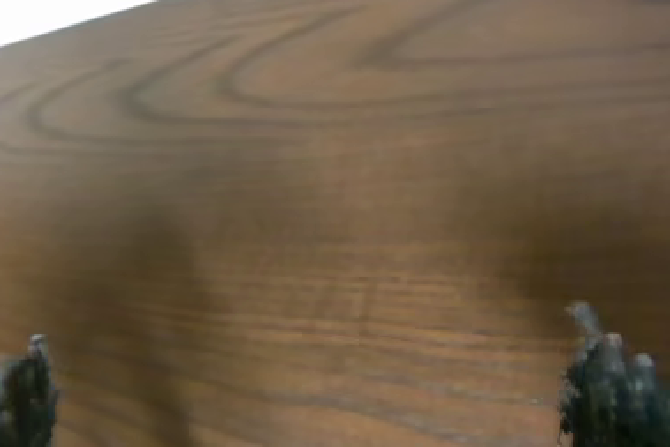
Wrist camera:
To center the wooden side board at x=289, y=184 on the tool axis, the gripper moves 0.6 cm to the left and 5.3 cm down.
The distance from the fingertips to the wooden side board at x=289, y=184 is 22.3 cm.
